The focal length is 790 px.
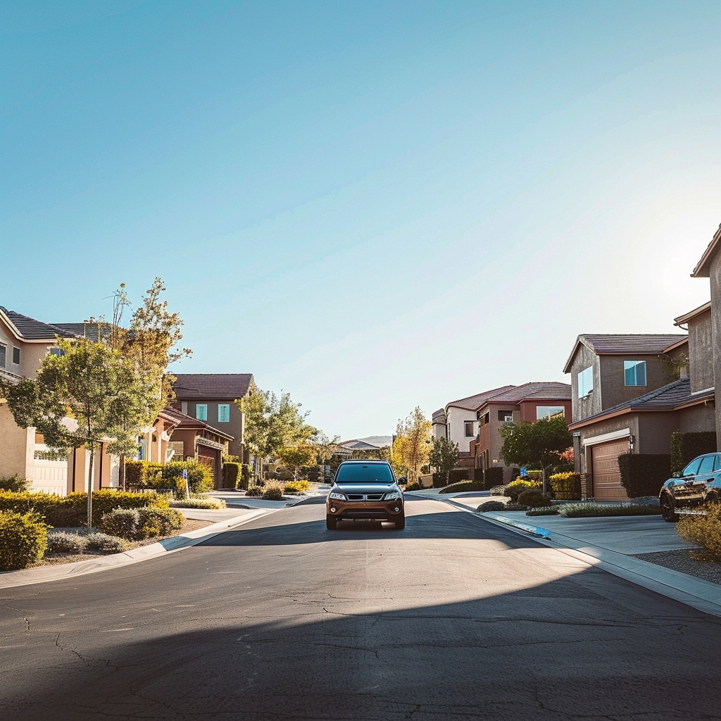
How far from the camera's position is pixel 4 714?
5.27 meters

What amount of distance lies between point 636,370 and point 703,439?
1103 cm

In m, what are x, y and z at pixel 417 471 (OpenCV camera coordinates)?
(5.61, 10.98, 78.25)

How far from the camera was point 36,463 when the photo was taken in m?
22.9

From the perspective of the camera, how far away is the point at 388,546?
16031mm

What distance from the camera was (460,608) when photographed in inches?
355

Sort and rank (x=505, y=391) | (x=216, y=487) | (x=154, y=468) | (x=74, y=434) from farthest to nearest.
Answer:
(x=505, y=391) → (x=216, y=487) → (x=154, y=468) → (x=74, y=434)

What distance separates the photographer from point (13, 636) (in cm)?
792

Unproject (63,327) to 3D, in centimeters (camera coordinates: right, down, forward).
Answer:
(-1616, -182, 4291)

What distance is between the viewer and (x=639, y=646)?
23.5 feet

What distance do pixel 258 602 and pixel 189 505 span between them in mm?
21408

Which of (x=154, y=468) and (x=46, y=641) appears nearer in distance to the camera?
(x=46, y=641)

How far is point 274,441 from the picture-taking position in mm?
59750

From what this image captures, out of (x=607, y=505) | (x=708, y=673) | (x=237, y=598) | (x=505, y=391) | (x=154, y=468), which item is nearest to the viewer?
(x=708, y=673)

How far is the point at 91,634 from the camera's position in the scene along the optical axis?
796 centimetres

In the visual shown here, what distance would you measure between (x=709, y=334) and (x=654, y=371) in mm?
8208

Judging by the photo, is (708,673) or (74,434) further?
(74,434)

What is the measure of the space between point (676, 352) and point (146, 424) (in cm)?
2457

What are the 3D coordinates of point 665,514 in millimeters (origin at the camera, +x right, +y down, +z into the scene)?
(7968, 4025, 20672)

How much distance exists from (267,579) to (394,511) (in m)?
8.58

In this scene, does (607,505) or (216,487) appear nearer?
(607,505)

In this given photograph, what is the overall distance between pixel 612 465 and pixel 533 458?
46.6ft

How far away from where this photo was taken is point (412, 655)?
263 inches
